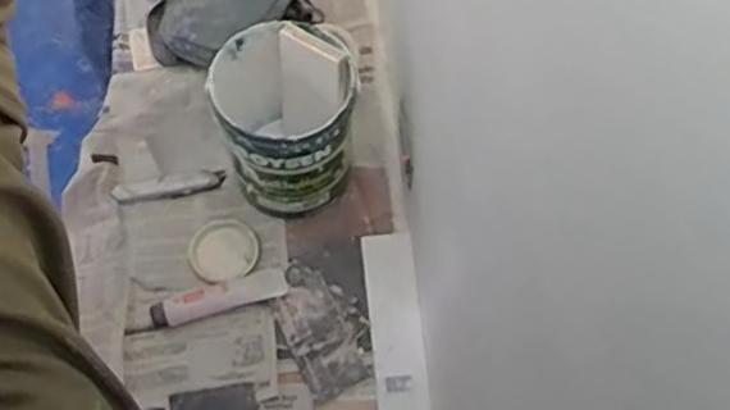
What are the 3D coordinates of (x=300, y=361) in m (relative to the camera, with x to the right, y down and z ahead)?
(-0.085, 0.206, 1.006)

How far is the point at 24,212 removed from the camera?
284 mm

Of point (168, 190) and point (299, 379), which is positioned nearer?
point (299, 379)

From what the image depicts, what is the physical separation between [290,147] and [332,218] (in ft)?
0.70

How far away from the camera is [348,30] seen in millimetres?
1227

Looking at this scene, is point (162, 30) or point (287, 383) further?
point (162, 30)

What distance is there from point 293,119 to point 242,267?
228 mm

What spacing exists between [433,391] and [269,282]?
0.26m

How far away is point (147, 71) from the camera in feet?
3.95

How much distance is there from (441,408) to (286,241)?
1.027 ft

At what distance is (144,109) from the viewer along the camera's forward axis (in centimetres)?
115.5

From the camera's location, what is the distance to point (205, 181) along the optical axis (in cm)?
111.3

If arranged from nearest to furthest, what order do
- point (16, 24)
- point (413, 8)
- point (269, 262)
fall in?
point (413, 8) < point (269, 262) < point (16, 24)

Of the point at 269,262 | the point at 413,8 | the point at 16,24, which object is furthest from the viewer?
the point at 16,24

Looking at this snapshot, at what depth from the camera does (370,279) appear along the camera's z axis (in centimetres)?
106.8

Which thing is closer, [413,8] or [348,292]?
[413,8]

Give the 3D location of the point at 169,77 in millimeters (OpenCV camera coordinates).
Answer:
(-304, -198, 1189)

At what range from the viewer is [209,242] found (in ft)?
3.52

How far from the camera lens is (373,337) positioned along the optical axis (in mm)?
1031

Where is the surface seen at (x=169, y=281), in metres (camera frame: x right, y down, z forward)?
(-0.265, 0.103, 1.036)

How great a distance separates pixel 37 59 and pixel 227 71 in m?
1.49

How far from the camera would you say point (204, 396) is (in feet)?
3.17

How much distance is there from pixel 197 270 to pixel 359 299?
22.4 cm
